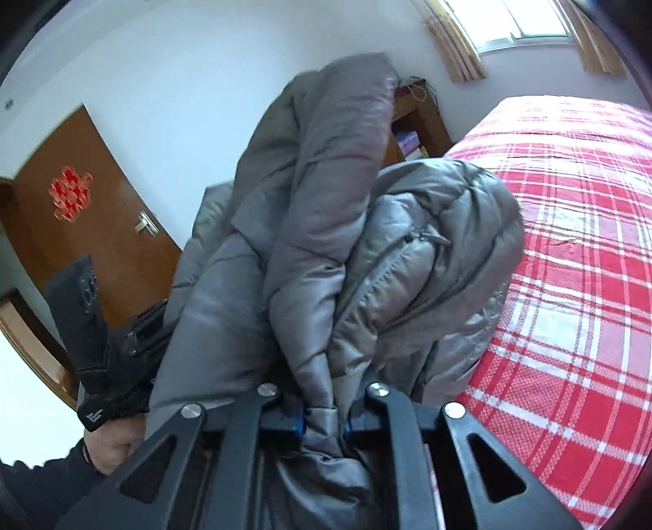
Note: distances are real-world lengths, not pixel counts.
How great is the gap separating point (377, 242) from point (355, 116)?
0.051m

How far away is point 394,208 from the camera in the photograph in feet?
0.312

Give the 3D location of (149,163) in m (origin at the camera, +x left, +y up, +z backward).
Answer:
(1.143, 0.774, -1.277)

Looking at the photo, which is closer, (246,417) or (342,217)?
(246,417)

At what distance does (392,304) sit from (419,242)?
2.7cm

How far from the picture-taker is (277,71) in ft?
5.100

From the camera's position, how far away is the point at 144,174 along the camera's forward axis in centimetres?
128.9

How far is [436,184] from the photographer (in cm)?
9.6

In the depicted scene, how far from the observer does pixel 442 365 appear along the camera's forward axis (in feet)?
0.333

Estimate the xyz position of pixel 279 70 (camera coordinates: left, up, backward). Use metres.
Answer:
(0.326, 1.762, -1.559)

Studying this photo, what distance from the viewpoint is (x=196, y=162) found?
57.76 inches

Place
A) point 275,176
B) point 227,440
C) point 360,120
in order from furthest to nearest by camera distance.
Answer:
point 275,176 → point 360,120 → point 227,440

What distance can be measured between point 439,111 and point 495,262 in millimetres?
2535

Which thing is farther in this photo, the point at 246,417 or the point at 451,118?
the point at 451,118

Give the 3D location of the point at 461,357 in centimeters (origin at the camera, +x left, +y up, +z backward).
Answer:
(-7.1, -3.9, -10.4)

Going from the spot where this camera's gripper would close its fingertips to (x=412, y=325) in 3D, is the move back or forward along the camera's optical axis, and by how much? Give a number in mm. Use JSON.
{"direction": "back", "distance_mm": 34}

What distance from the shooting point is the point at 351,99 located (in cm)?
8.1

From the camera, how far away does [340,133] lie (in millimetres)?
83

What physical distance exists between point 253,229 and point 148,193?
5.752 ft

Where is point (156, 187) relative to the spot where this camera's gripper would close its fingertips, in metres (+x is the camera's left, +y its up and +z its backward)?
(1.097, 0.649, -1.230)

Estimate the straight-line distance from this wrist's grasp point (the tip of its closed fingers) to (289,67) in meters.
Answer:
2.391

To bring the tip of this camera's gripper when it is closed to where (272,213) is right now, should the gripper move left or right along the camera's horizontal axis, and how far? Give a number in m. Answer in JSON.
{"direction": "left", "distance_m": 0.021}

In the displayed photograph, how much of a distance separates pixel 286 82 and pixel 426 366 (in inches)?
90.63

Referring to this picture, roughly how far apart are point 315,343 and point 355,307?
0.018 meters

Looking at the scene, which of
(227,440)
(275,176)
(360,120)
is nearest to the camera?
(227,440)

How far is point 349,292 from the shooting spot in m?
0.087

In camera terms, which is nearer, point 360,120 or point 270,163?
point 360,120
